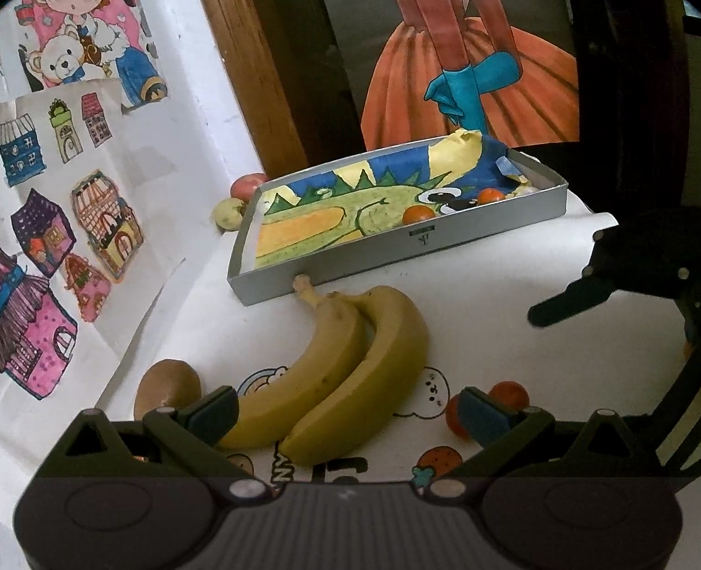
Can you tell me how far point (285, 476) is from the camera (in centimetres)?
17.7

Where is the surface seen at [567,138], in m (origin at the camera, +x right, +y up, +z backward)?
(0.584, 0.406, -0.726)

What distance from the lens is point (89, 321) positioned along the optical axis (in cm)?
22.3

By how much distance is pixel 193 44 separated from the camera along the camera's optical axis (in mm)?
419

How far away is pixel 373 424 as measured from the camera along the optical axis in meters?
0.18

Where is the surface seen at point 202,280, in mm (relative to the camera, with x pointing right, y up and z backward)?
(-183, 8, -396)

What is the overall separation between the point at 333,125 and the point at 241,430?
704 millimetres

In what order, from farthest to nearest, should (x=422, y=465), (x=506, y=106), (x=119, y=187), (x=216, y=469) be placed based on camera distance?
1. (x=506, y=106)
2. (x=119, y=187)
3. (x=422, y=465)
4. (x=216, y=469)

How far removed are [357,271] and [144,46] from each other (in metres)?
0.44

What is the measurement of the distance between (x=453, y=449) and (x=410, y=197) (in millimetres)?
316

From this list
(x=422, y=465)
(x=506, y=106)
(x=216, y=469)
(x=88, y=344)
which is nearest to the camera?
(x=216, y=469)

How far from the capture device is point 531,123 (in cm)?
70.8

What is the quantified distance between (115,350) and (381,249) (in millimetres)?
256

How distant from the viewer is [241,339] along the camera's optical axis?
29.1 centimetres

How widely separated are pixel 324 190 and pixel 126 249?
0.30 metres

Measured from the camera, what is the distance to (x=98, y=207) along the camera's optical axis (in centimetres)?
25.7

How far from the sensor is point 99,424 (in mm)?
71

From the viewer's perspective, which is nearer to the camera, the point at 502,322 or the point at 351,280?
the point at 502,322

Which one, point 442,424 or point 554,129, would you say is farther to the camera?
point 554,129

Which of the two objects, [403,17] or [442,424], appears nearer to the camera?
[442,424]

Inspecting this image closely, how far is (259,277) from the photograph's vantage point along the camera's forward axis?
1.014 ft

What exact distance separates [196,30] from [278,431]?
59.5cm

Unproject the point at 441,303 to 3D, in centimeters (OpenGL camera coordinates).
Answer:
(7.2, -1.4, -26.4)
